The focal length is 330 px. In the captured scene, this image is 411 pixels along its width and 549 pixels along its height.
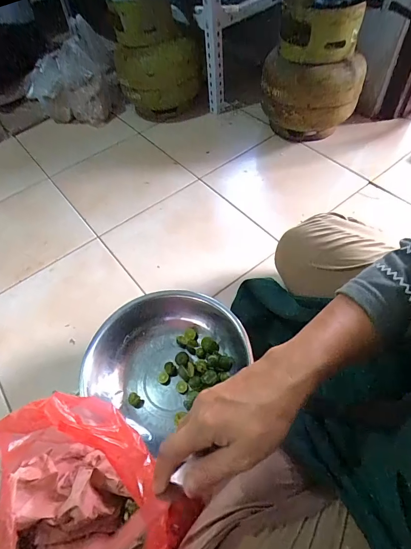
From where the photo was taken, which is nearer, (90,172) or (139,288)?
(139,288)

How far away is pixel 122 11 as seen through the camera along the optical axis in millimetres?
858

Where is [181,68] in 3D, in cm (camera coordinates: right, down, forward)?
(-6.8, -57.9, 93.4)

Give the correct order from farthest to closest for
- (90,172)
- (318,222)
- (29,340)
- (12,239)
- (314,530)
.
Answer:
1. (90,172)
2. (12,239)
3. (29,340)
4. (318,222)
5. (314,530)

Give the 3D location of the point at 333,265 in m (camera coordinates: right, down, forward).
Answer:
(0.184, -0.013, 0.478)

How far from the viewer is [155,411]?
1.787 feet

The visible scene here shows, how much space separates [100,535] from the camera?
0.39 m

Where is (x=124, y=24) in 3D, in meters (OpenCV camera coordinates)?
(-0.216, -0.668, 0.886)

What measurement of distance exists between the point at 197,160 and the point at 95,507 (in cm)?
100.5

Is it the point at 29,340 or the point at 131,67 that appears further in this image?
the point at 131,67

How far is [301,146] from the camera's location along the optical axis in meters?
0.90

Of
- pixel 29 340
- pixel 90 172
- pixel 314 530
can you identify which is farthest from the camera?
pixel 90 172

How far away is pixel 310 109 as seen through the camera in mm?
787

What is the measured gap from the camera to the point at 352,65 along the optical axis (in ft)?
2.41

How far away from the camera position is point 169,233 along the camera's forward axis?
2.482 feet

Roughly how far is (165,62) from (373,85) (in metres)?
0.55

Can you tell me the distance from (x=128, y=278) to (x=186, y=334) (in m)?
0.19

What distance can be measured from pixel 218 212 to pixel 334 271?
382 mm

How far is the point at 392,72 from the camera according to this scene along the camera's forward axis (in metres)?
0.79

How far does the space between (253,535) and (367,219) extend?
64.8cm

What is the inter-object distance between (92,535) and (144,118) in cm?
107.4

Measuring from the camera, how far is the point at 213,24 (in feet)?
2.79

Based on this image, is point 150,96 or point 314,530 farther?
point 150,96
